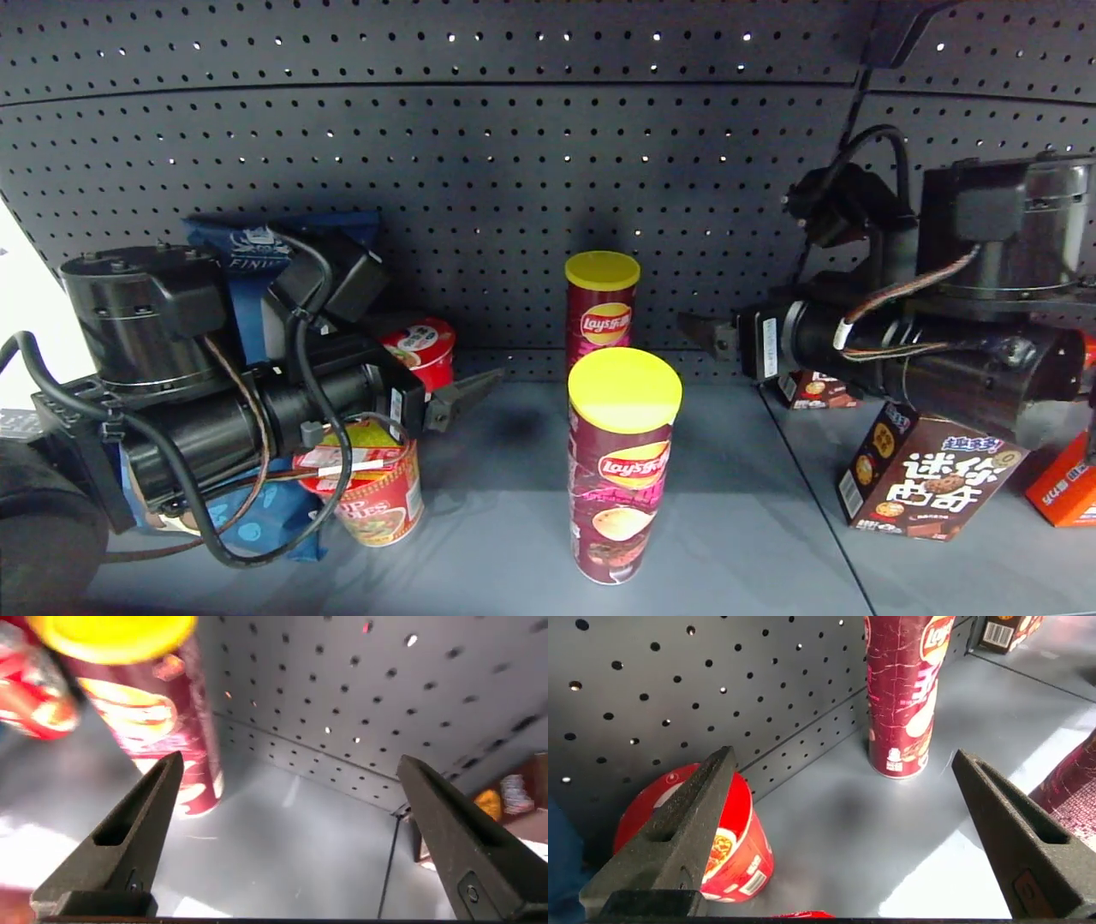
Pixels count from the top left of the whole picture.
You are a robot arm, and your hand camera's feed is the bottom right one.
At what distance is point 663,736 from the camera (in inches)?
7.84

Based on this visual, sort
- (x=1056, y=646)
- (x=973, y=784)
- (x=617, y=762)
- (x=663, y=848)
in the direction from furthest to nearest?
(x=1056, y=646) > (x=617, y=762) > (x=973, y=784) > (x=663, y=848)

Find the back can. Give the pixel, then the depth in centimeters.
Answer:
(903, 693), 20.5 centimeters

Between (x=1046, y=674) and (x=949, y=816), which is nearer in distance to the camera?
(x=949, y=816)

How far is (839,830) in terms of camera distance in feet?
0.879

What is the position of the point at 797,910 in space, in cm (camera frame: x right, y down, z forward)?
(-1.9, 11.3, 23.3)

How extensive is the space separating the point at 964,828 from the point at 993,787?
0.590ft

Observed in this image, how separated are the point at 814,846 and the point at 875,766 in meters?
0.103

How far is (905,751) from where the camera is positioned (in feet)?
0.854

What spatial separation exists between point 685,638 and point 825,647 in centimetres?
11.6

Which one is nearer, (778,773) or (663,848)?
(663,848)

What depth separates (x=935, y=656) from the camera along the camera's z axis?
18.6 cm

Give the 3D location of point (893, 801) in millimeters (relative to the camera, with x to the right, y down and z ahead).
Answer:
(73, 27, 280)

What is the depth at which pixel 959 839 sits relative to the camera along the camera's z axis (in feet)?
0.826

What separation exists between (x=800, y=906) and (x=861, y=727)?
20.5 cm

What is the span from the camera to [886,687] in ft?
0.680

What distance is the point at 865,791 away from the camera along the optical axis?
289mm

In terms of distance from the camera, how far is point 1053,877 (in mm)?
71
